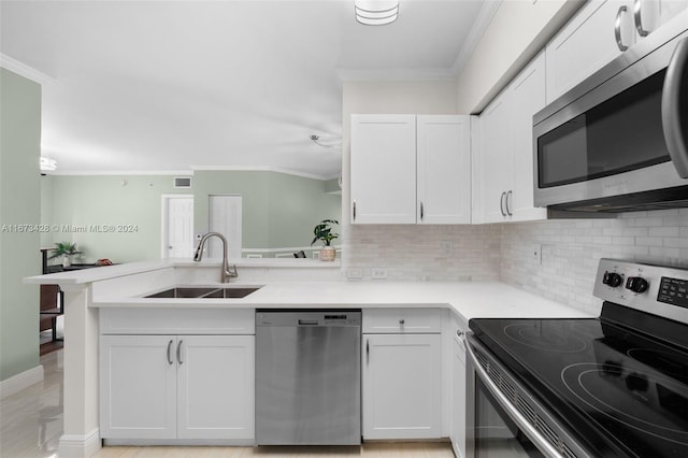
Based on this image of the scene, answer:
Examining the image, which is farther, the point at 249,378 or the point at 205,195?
the point at 205,195

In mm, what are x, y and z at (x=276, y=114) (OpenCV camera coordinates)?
(-734, -1250, 3811)

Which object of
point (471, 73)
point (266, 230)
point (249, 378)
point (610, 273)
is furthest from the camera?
point (266, 230)

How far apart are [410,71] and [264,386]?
94.0 inches

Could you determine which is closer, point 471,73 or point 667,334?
point 667,334

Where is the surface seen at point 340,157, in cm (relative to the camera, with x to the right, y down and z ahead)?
(-6, -123, 599)

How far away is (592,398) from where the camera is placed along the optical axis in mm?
778

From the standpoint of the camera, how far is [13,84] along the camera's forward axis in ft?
9.10

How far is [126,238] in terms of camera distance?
762 cm

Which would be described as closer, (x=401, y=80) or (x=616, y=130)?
(x=616, y=130)

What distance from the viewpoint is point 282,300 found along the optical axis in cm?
197

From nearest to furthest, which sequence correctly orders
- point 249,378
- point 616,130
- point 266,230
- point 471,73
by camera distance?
point 616,130 < point 249,378 < point 471,73 < point 266,230

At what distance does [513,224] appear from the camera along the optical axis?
2402 mm

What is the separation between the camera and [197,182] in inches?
276

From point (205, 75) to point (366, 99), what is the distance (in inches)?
52.1

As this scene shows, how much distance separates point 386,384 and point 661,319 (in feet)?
4.15

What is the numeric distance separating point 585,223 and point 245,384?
1.92m

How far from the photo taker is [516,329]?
4.41ft

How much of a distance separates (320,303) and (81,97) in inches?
128

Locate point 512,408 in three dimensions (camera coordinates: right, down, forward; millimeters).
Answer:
(451, 480, 936)

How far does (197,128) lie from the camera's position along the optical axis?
14.5 ft

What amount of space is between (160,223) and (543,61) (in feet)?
25.6

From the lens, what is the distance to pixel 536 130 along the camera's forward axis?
4.31ft
